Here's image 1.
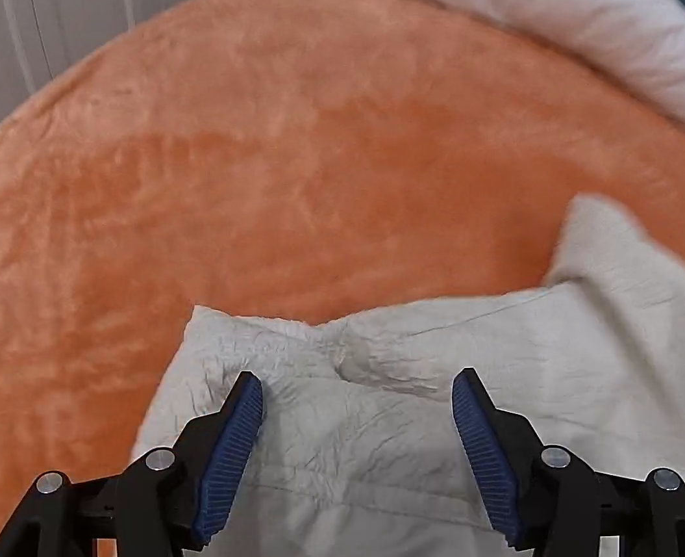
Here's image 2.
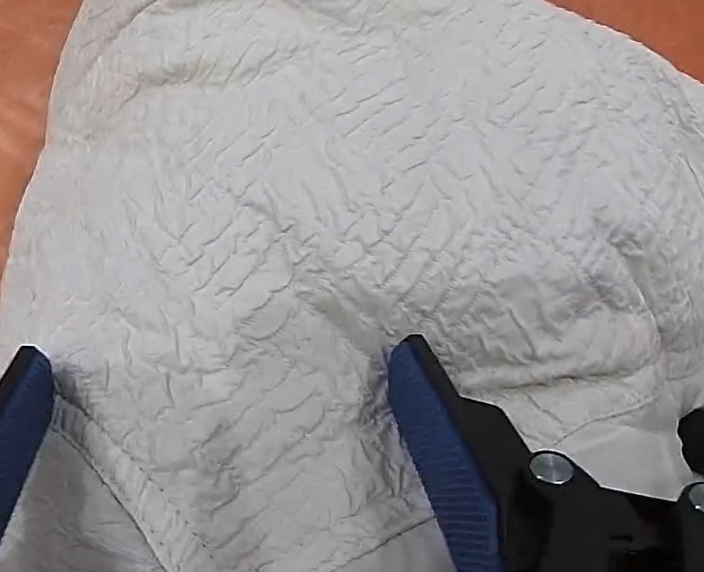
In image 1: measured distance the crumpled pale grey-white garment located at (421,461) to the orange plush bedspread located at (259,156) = 216 mm
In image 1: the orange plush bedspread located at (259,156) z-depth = 261 mm
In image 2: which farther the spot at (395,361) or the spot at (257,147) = the spot at (257,147)
